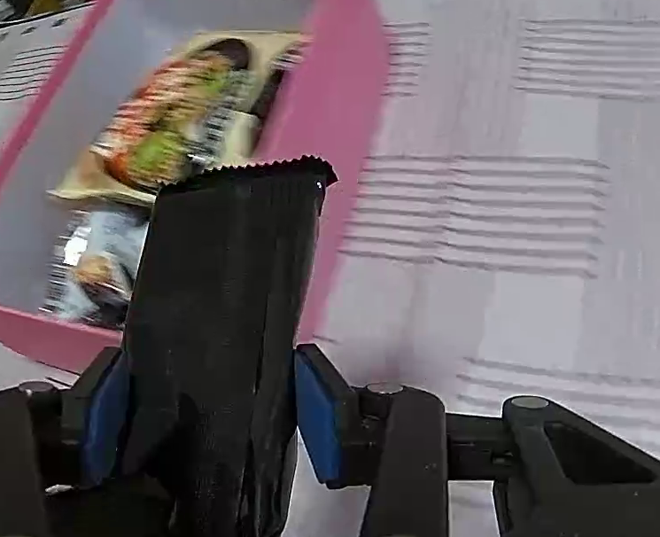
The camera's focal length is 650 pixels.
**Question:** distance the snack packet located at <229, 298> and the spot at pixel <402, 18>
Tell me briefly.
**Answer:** Somewhere around 0.396 metres.

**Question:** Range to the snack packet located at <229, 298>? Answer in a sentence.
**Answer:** The snack packet located at <229, 298> sits about 0.135 metres away.

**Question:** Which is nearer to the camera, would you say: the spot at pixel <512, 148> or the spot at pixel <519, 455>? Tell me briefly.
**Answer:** The spot at pixel <519, 455>, by the look of it.

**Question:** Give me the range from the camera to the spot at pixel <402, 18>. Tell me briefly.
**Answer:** Depth: 0.472 metres.

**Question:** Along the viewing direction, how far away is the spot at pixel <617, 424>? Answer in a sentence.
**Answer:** Its depth is about 0.283 metres.

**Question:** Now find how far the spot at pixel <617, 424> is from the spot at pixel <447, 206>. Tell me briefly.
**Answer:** 0.158 metres

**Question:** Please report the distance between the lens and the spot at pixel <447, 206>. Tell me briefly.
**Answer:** Maybe 0.377 metres.

